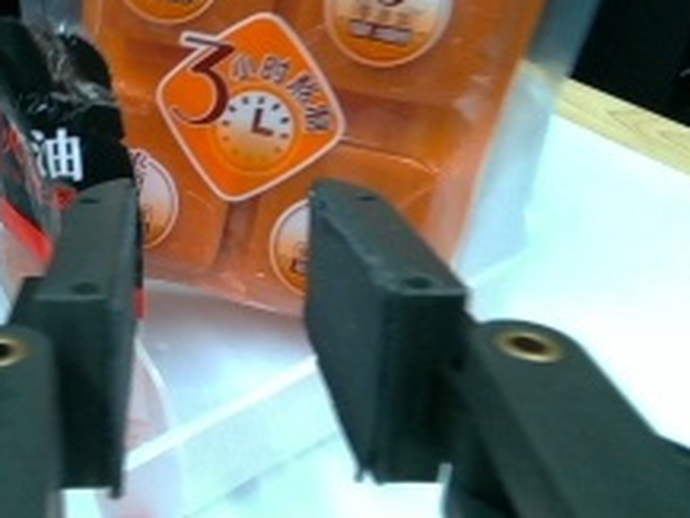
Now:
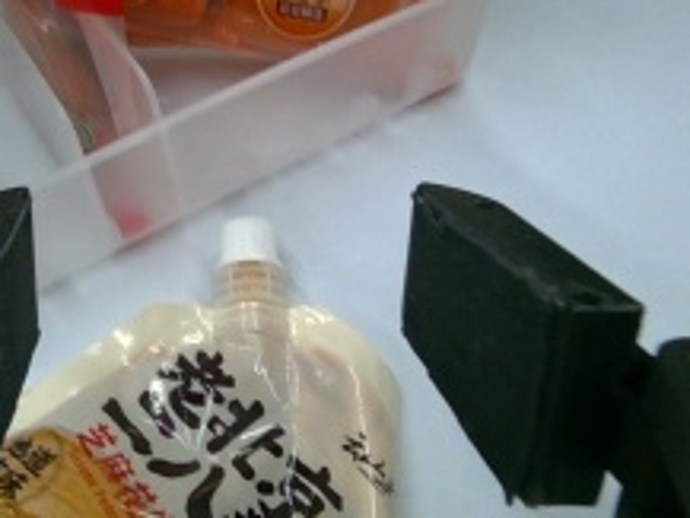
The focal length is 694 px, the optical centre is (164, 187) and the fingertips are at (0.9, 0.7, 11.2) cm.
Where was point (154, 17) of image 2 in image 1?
[159, 260]
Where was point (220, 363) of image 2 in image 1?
out of view
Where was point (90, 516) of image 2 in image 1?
out of view
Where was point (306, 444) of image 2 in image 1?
out of view
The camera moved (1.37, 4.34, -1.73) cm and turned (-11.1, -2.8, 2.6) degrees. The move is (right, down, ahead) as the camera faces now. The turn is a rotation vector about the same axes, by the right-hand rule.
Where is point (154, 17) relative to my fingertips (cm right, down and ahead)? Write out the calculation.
Same point in image 1: (159, 260)
Lens distortion: small
Without the rotation = (159, 260) rotated by (11.1, 2.8, -2.6) degrees = (193, 125)
Disparity in y = 125 - 17 = 108 px
Pixels from centre = 125 - 187 = -62 px
Depth = (focal length * move down - pixels from centre * move ahead) / disparity = (694 * 4.34 - (-62) * (-1.73)) / 108 = (3011.96 - 107.26) / 108 = 2904.7 / 108 = 26.9 cm
Right of the camera = (x - centre x) * depth / focal length = (154 - 164) * 26.9 / 694 = -0.4 cm
Down from the camera = (y - centre y) * depth / focal length = (17 - 187) * 26.9 / 694 = -6.6 cm
Offset = (right, down, depth) - fingertips = (-0.4, -6.6, 26.9) - (0.9, 0.7, 11.2) = (-1.3, -7.3, 15.7) cm
Between the fingers? no
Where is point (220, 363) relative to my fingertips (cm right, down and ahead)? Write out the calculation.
Same point in image 1: out of view, so can't triangulate
Depth by eye ≈ 18.7 cm
Right of the camera = (x - centre x) * depth / focal length = (220 - 164) * 18.7 / 694 = 1.5 cm
Down from the camera = (y - centre y) * depth / focal length = (363 - 187) * 18.7 / 694 = 4.7 cm
Offset = (right, down, depth) - fingertips = (1.5, 4.7, 18.7) - (0.9, 0.7, 11.2) = (0.6, 4.0, 7.5) cm
Between the fingers? no
